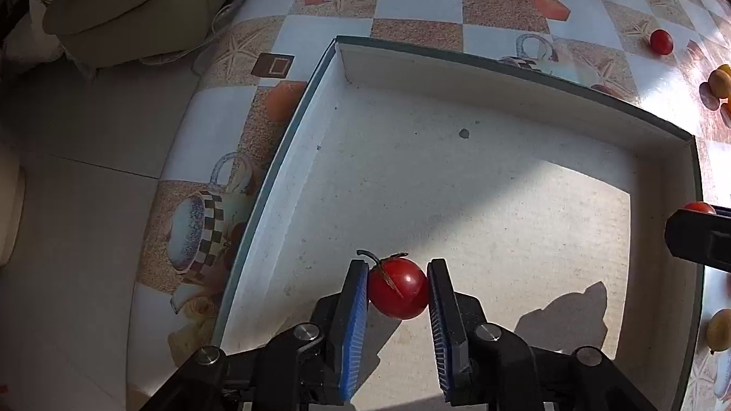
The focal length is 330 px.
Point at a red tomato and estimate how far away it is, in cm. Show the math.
Pixel: (405, 298)
Edge pixels: (390, 256), (405, 319)
Apparent span = √((405 - 390)² + (319 - 256)²) = 65 px
Real span ≈ 2.3 cm
Depth = focal length · real span / apparent span = 330 · 2.3 / 65 = 11.7 cm
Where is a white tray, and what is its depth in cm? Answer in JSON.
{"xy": [545, 211], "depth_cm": 15.5}
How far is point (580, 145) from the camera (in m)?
0.17
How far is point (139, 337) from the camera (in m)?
0.14
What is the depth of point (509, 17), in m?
0.21
